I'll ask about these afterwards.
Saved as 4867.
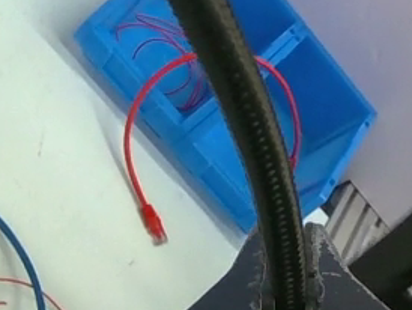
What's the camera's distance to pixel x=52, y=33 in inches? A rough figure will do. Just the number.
26
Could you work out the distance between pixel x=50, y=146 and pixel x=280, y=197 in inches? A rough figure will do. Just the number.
21
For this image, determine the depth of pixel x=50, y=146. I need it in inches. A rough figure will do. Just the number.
23
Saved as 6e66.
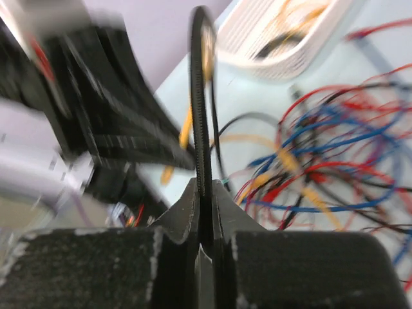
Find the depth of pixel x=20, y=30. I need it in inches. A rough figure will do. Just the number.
6
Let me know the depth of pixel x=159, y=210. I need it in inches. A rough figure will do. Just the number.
22
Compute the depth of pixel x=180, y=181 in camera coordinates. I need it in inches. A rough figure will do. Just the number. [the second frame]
22
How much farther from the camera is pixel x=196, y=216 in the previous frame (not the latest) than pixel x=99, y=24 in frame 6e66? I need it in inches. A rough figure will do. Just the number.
19
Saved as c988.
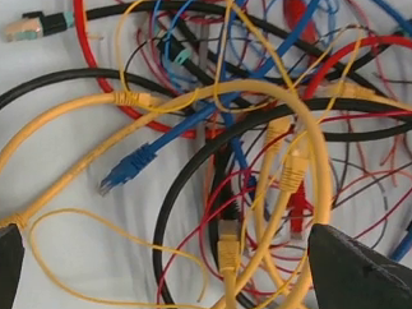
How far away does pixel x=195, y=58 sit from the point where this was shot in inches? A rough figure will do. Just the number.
14
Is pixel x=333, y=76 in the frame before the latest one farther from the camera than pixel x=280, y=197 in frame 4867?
yes
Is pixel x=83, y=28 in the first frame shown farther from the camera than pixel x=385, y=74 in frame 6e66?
yes
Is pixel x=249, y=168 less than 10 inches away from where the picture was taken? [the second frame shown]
no
